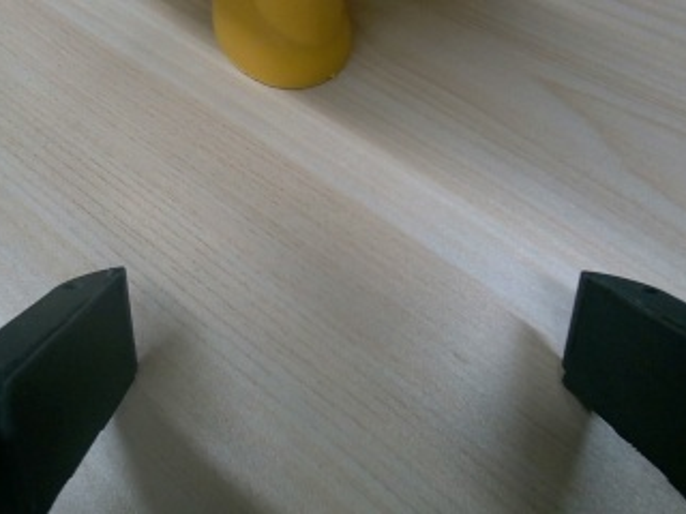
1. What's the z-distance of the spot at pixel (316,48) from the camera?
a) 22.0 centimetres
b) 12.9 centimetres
b) 12.9 centimetres
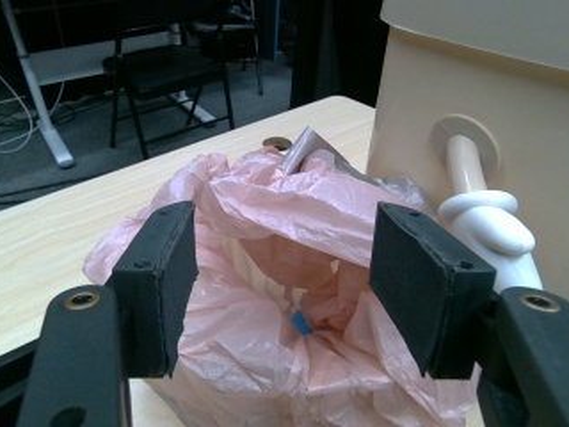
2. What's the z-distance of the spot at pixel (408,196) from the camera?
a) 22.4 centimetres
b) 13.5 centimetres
a) 22.4 centimetres
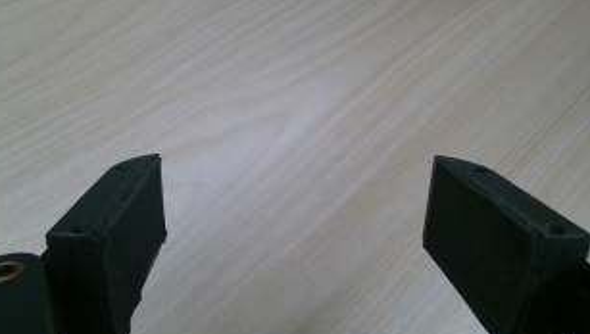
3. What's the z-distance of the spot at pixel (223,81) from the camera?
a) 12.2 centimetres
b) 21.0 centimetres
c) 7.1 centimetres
b) 21.0 centimetres
